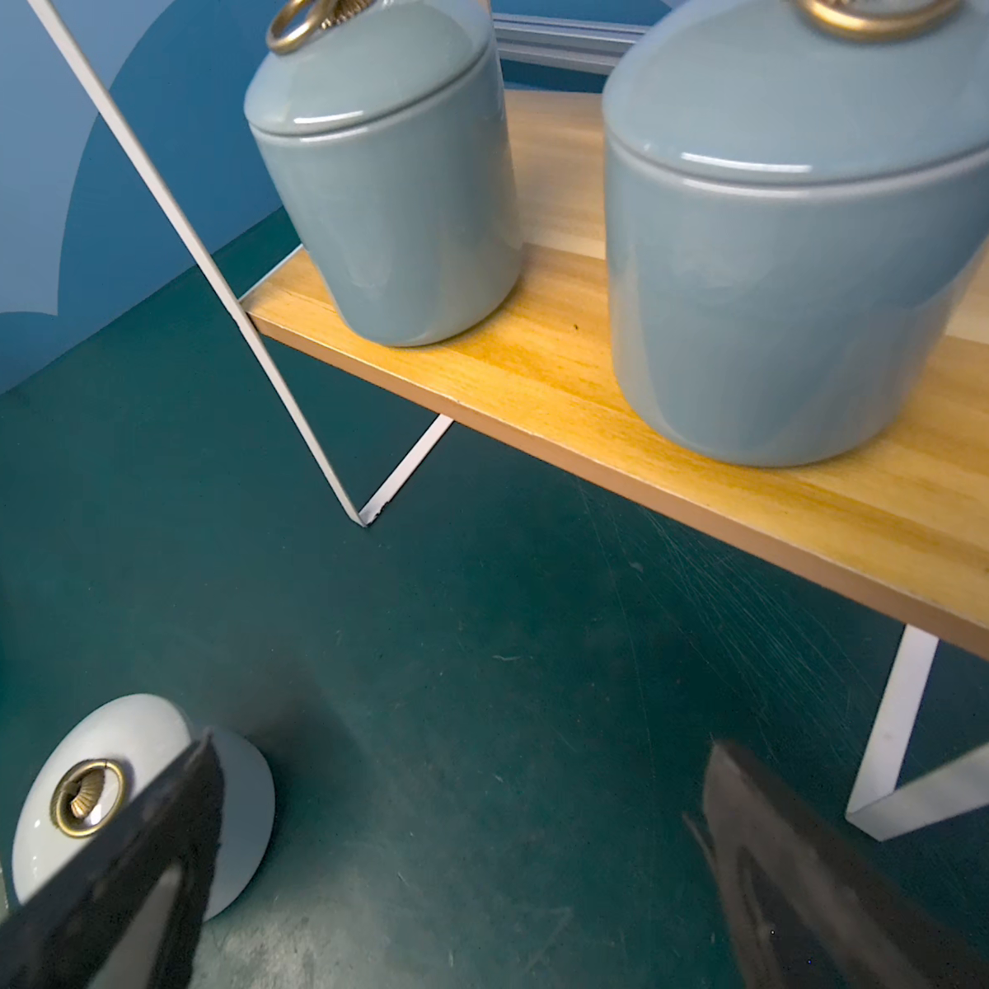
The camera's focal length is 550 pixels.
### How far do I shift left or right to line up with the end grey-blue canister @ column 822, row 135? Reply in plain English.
It's 5.9 cm to the right.

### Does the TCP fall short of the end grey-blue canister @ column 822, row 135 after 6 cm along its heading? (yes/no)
No

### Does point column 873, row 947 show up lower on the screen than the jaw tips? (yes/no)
Yes.

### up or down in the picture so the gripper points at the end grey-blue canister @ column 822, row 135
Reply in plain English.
I'd say up.

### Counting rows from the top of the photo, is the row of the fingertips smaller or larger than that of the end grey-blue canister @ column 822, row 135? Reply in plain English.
The row number is larger for the fingertips.

